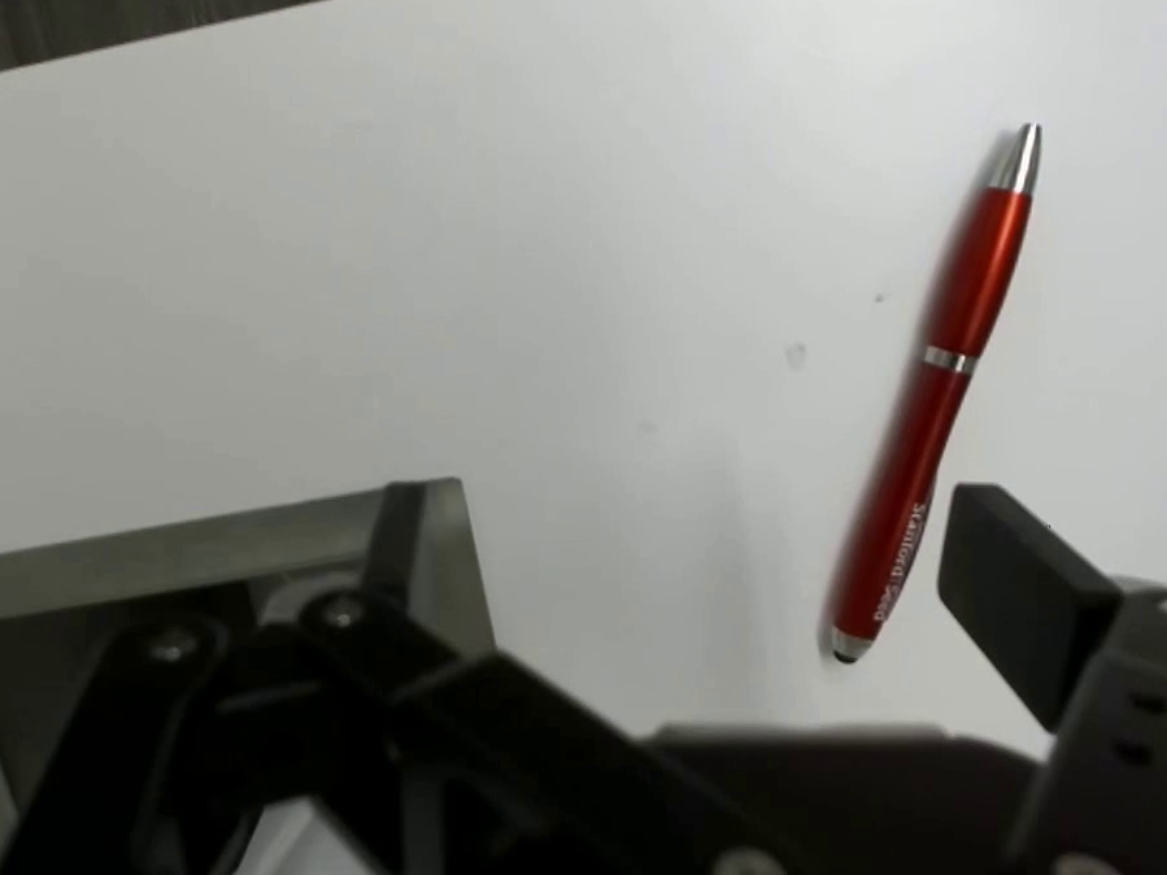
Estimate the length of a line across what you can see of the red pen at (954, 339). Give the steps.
True size ≈ 13.8 cm
Edges: (841, 661), (1030, 124)
Size in pixels = √((1030 − 841)² + (661 − 124)²) = 569 px
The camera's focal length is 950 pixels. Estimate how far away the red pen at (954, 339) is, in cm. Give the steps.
Distance from the camera = focal length × true size / size in pixels = 950 × 13.8 / 569 = 23.0 cm
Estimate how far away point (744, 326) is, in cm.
23.3
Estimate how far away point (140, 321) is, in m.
0.240
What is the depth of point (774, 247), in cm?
22.9
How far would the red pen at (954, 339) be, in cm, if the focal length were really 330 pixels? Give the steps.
Distance from the camera = focal length × true size / size in pixels = 330 × 13.8 / 569 = 8.0 cm
